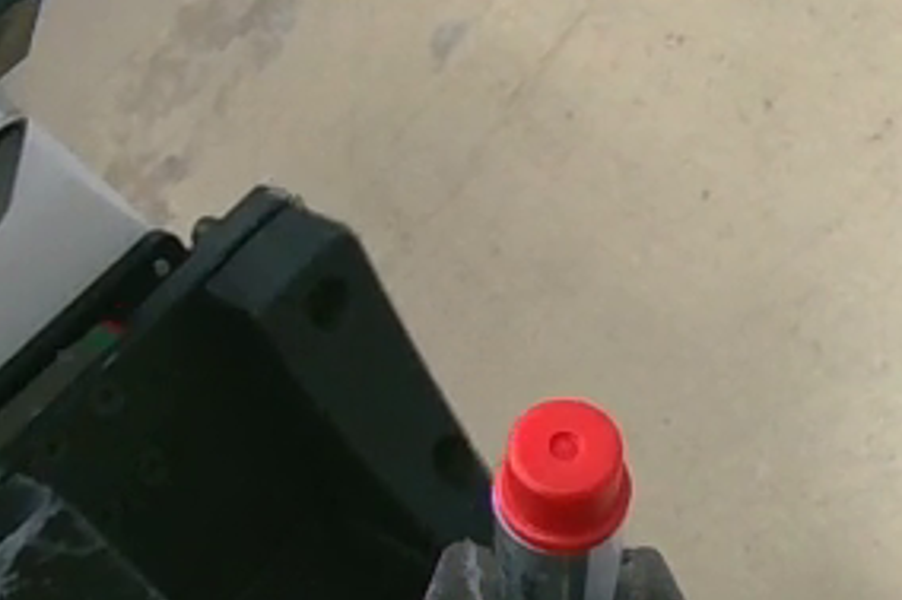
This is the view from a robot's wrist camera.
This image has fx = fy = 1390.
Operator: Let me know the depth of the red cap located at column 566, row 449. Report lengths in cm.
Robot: The depth is 10.9 cm.
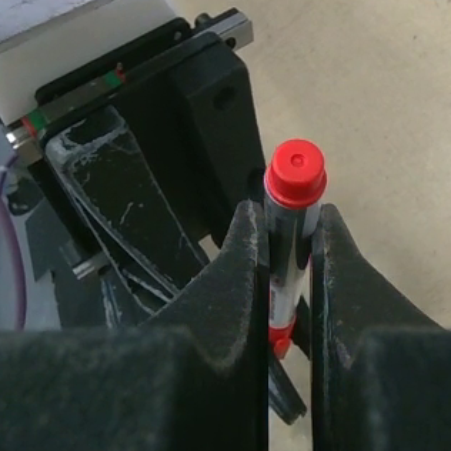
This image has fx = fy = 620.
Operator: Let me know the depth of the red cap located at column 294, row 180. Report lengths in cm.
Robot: The depth is 10.7 cm.
